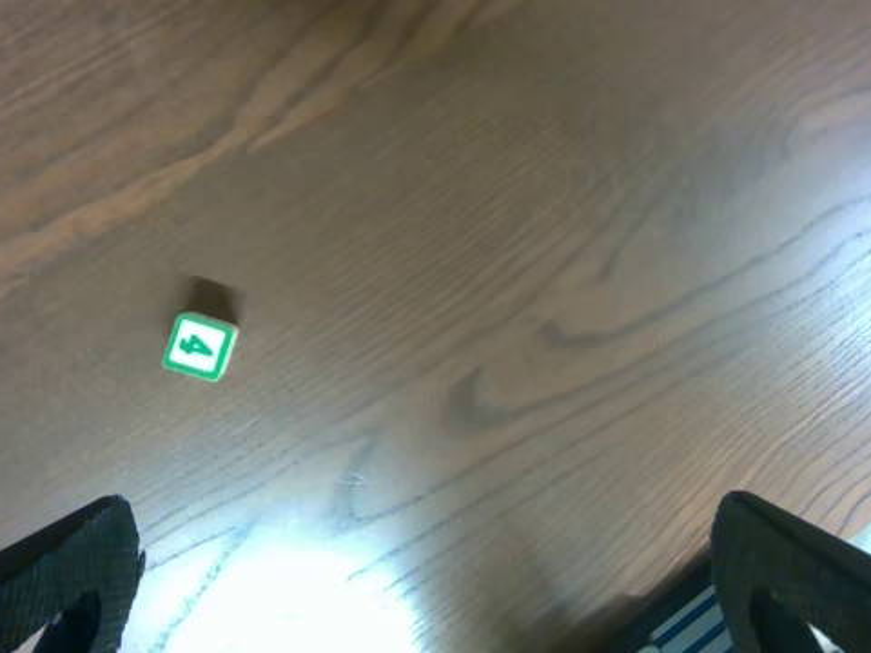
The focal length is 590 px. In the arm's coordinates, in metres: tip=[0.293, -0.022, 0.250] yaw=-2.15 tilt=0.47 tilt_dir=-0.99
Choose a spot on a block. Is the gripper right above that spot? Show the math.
Block: at (200, 343)
Spot straight below the gripper: (331, 382)
Gap right in the image ≈ -0.070 m
Gap up in the image ≈ 0.025 m
Image right, in the arm's axes = (cos(yaw), sin(yaw)) = (cos(-2.15), sin(-2.15)) = (-0.547, -0.837)
Image up, in the arm's axes = (-sin(yaw), cos(yaw)) = (0.837, -0.547)
Move = gap right * image right + gap up * image up = -0.070 * (-0.547, -0.837) + 0.025 * (0.837, -0.547) = (0.059, 0.045) m
Target = tip + move = (0.293, -0.022) + (0.059, 0.045) = (0.352, 0.023) m
Length of the move = sqrt(0.059^2 + 0.045^2) = 0.074 m
Lined up (within 0.02 m)? 0.074 >= 0.02, so no
